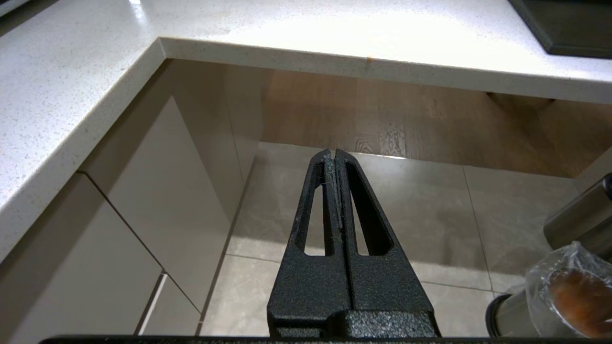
Estimate the distance between the camera and the spot at pixel (80, 300). Answer in cm. Roughly is fine. Say it as you would aloud.
Answer:
Forty-four centimetres
Identify the one closer to the camera: the spot at pixel (550, 123) or the spot at pixel (156, 207).
Answer:
The spot at pixel (156, 207)
checking depth order, the spot at pixel (514, 241) or the spot at pixel (411, 56) nearer the camera?
Answer:
The spot at pixel (411, 56)
Judging from the image, how far is the spot at pixel (561, 177) from the spot at pixel (510, 193)? Answer in cm. Roughly is fine. Say it as you would aloud.
Answer:
Thirty centimetres
Tell me how far into the scene the spot at pixel (561, 177) sits, measured from the camera. Answer in cm. Roughly is fine. Say it as you would aloud.
Answer:
One hundred forty-seven centimetres
Camera-to-spot at pixel (510, 193) range? Answer in cm. Roughly is fine. Say it as you would aloud.
Answer:
One hundred forty-one centimetres
